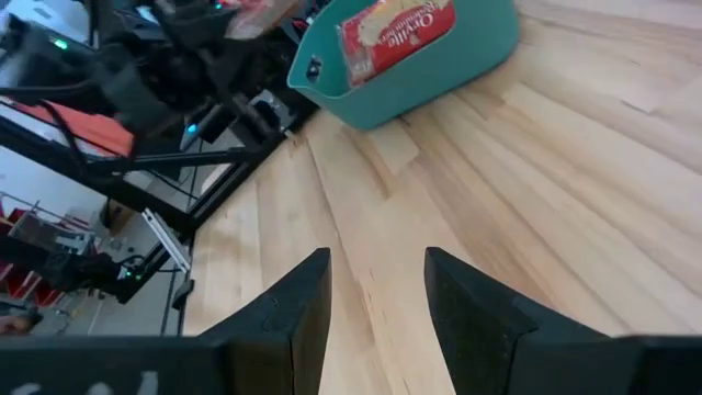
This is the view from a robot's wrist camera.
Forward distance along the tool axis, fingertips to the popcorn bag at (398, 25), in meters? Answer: 0.328 meters
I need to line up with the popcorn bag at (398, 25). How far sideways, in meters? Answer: Right: 0.043 meters
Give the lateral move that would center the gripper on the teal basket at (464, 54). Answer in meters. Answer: Right: 0.108 meters
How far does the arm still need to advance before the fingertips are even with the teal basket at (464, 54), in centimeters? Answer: 29.8 centimeters
